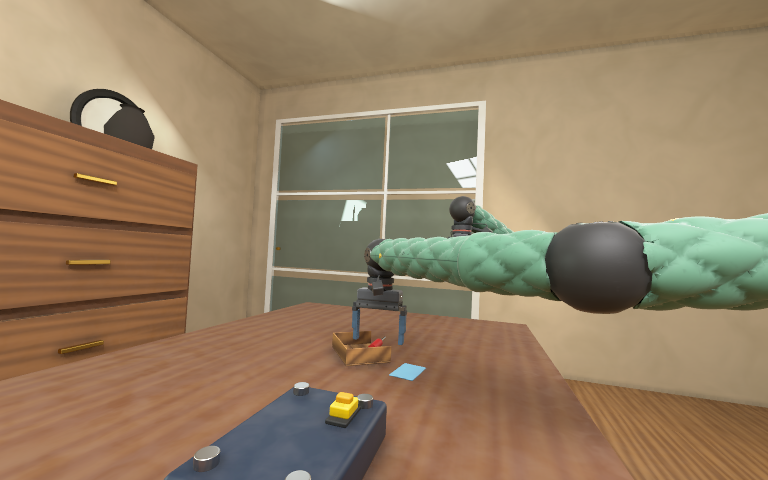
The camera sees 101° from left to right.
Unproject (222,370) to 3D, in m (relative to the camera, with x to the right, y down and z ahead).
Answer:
(-0.336, 0.271, 0.657)

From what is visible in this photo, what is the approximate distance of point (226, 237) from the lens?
3.371m

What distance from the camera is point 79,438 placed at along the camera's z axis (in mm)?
411

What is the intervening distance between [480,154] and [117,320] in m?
2.613

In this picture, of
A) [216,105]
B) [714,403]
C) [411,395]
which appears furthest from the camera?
[216,105]

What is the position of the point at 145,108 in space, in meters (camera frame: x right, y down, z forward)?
(-1.905, -1.050, 2.523)

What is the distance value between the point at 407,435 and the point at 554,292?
0.939 ft

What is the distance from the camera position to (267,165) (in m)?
3.722

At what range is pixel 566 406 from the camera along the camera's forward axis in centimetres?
56.7

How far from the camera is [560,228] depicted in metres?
2.789

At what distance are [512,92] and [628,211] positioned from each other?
1459 millimetres

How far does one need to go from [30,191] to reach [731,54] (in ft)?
14.495

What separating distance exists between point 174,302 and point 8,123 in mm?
932

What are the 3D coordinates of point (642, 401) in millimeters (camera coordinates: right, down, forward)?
(1911, 1194, 2335)

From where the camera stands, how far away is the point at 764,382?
92.17 inches

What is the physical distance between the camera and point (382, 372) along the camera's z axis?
0.687 meters

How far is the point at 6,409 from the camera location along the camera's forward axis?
0.471 metres

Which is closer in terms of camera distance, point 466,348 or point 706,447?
point 466,348

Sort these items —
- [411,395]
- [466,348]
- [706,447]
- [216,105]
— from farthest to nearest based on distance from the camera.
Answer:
1. [216,105]
2. [706,447]
3. [466,348]
4. [411,395]

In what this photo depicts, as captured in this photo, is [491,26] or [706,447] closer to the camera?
[706,447]

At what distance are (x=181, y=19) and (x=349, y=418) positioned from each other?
3.522 metres

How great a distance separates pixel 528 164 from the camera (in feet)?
9.492

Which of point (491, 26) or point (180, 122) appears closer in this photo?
point (491, 26)
